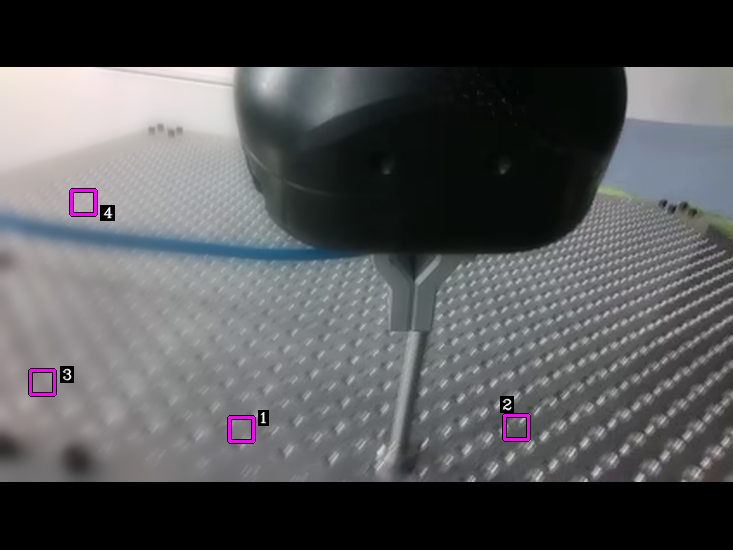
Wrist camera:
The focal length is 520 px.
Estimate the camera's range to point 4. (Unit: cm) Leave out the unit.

47.3

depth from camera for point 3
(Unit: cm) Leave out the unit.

25.2

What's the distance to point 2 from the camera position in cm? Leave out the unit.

26.2

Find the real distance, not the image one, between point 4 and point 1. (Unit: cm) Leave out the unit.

33.7

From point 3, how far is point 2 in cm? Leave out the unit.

23.0

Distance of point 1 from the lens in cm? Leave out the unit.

23.8

